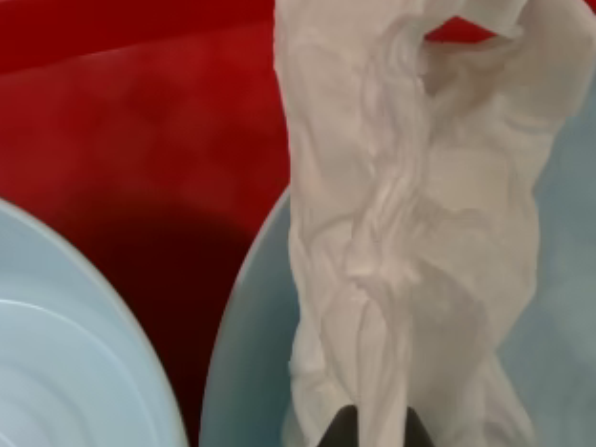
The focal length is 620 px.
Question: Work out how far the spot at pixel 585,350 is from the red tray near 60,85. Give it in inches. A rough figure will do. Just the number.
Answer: 6

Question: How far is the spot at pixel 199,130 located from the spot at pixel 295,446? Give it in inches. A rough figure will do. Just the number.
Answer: 3

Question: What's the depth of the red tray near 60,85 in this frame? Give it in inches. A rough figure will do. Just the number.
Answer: 7

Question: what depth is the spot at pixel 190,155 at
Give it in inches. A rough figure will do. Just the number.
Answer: 6

